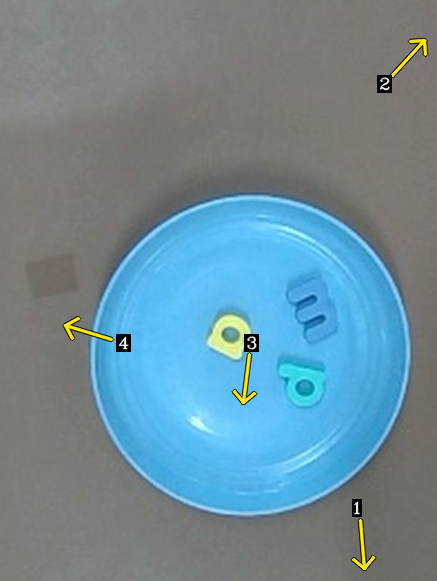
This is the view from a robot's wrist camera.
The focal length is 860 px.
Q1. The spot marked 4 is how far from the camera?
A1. Around 55.3 centimeters

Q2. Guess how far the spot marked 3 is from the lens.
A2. Around 55.9 centimeters

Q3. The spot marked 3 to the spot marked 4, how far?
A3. Around 12.3 centimeters

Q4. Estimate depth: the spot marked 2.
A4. Around 54.4 centimeters

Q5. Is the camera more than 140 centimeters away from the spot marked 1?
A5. Nope

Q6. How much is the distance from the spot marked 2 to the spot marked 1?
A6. Around 35.0 centimeters

